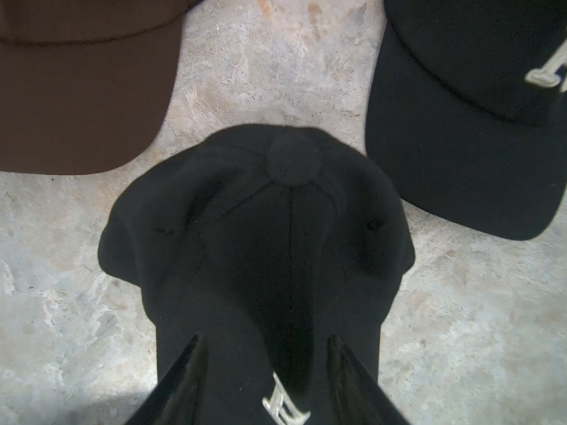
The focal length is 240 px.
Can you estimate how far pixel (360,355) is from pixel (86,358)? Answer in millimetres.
198
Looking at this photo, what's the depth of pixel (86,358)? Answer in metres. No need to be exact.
0.17
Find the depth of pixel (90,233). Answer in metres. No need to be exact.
0.18
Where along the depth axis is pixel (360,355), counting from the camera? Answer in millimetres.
138
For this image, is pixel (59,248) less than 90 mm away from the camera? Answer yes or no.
No.
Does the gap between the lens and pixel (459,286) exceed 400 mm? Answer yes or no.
No.
